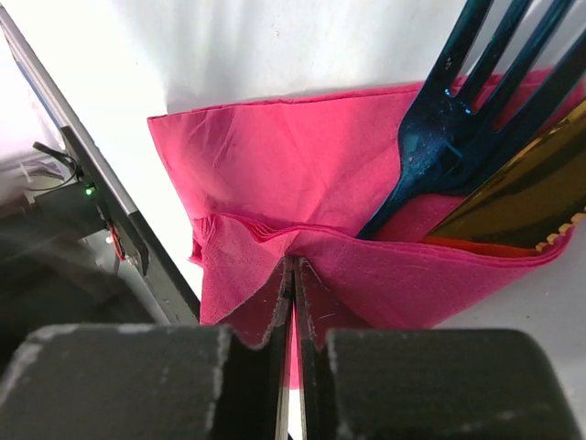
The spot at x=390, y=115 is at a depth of 3.4 in.
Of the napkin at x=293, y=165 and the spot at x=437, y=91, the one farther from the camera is the napkin at x=293, y=165.
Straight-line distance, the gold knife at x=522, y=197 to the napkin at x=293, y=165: 2.9 in.
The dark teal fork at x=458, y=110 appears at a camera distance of 2.8 in.
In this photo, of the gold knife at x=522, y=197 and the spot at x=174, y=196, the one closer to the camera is the gold knife at x=522, y=197.
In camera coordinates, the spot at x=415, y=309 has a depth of 4.2 in.
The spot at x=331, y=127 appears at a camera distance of 4.1 in.
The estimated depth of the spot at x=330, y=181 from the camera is 4.5 in.
